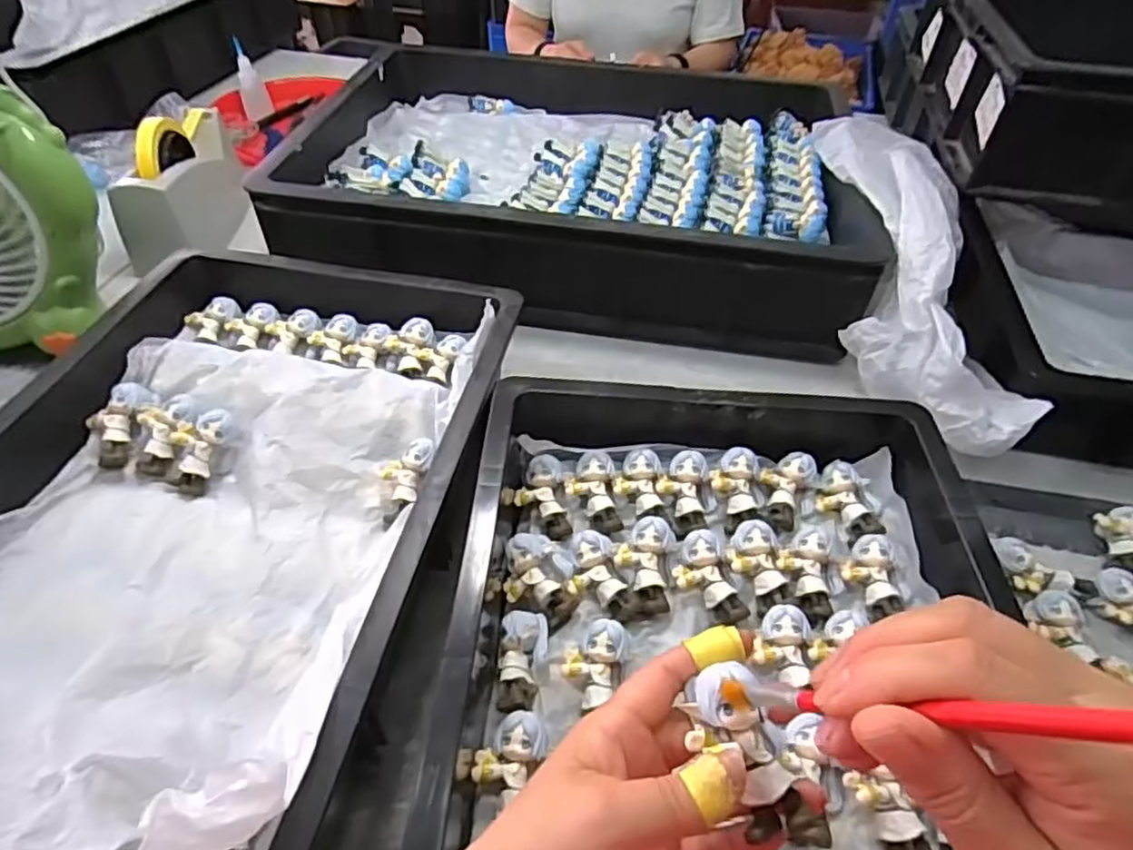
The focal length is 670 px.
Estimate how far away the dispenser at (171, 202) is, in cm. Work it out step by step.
Edge pixels: (155, 117), (200, 250)
Physical size ≈ 15.8 cm
Size in the image = √((200 − 155)² + (250 − 117)²) = 140 px
Distance = focal length × physical size ÷ size in the image = 670 × 15.8 ÷ 140 = 75.6 cm
